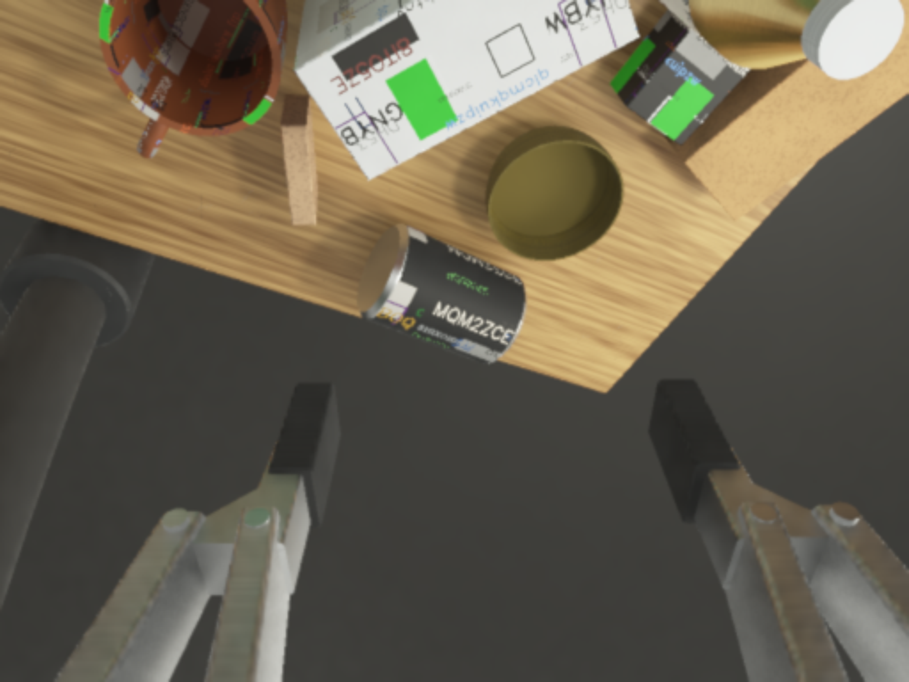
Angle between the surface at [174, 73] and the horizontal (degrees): 88
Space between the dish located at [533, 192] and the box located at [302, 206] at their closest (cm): 12
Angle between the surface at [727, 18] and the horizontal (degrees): 63
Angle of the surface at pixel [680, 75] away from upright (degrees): 90
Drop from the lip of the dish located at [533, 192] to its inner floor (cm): 3
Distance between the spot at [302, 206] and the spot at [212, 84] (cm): 9
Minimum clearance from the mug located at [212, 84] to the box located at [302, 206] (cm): 2
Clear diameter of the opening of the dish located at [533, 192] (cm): 9
